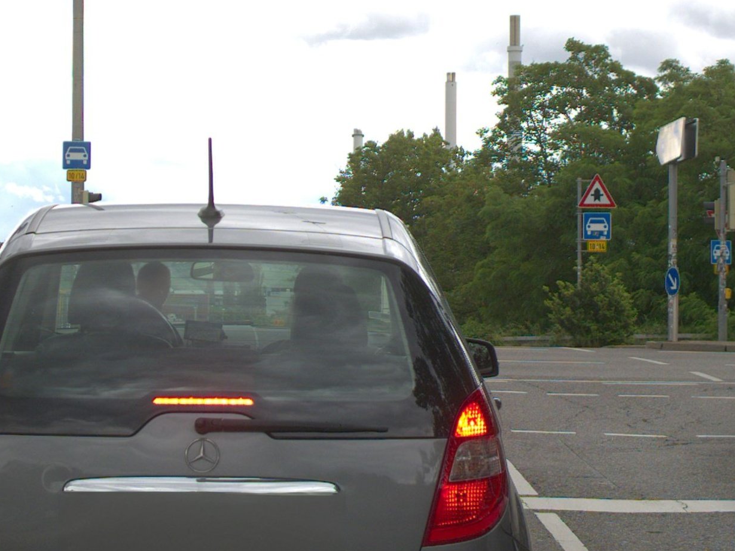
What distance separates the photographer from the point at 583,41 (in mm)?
75674

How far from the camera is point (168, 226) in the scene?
5846mm

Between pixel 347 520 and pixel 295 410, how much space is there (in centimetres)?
42

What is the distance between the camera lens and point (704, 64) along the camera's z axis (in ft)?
201

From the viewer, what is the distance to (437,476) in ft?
16.8

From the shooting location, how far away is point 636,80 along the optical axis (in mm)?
74479

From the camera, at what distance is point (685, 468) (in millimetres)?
13597

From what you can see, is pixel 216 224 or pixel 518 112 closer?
pixel 216 224

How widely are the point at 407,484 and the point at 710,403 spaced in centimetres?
1432

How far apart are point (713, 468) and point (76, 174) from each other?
102ft

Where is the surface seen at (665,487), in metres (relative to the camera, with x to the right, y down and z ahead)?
(1.80, 1.27, 12.44)

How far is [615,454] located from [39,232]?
31.3ft

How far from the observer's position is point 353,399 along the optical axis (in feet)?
17.3

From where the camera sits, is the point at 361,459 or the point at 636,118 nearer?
the point at 361,459

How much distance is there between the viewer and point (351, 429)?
524 centimetres

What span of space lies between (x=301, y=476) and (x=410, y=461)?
29 cm

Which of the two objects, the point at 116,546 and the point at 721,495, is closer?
the point at 116,546

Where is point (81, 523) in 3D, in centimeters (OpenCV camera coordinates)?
(-70, 61, 503)

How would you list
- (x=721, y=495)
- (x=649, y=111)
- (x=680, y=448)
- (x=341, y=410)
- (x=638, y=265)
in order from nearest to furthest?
(x=341, y=410)
(x=721, y=495)
(x=680, y=448)
(x=638, y=265)
(x=649, y=111)

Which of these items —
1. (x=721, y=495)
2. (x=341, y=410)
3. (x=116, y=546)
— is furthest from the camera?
(x=721, y=495)

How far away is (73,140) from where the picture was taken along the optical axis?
1705 inches

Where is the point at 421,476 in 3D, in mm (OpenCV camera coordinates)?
(135, 498, 5121)

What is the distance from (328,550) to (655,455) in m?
9.75
